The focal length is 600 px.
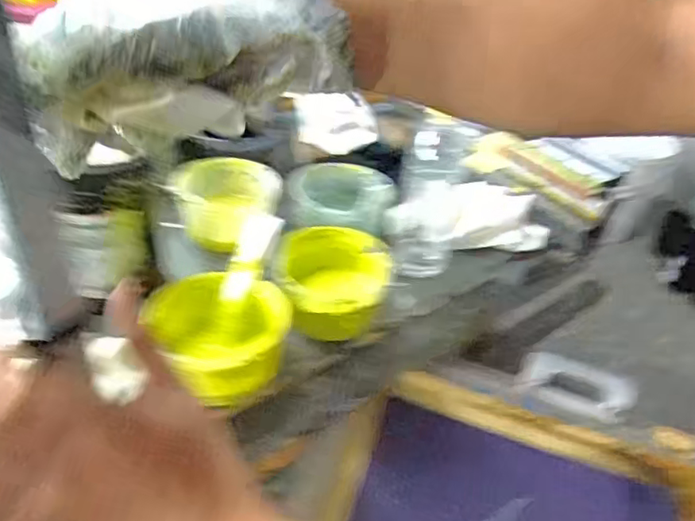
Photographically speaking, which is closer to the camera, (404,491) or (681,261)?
(404,491)

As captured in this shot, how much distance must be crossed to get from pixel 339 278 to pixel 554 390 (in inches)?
11.40

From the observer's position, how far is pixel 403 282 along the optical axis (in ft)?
2.271

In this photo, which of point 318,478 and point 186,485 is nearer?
point 186,485

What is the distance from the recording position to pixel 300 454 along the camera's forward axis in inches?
24.25

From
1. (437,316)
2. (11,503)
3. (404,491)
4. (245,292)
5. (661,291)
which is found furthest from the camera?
(661,291)

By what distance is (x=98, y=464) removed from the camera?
26.5 centimetres

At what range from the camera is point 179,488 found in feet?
0.930

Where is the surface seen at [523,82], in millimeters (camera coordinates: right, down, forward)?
(97, -98, 329)

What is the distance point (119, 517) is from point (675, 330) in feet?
6.705

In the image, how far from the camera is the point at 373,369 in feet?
2.171

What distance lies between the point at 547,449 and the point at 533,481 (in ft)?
0.156

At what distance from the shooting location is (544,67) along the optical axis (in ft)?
1.055

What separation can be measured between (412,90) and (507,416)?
478 millimetres

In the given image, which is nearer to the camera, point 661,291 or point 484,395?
point 484,395

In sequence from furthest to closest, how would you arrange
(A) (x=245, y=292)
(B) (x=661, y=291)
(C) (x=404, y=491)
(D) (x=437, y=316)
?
1. (B) (x=661, y=291)
2. (D) (x=437, y=316)
3. (C) (x=404, y=491)
4. (A) (x=245, y=292)

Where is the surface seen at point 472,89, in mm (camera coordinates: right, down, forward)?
(71, -97, 338)

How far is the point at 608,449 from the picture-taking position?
684 mm

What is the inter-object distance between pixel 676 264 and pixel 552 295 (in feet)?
4.924

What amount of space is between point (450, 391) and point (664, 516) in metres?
0.257

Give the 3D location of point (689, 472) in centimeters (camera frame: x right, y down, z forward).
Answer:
(38.4, 23.8, 67.1)

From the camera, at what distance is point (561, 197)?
2.815ft

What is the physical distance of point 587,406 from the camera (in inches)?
27.58
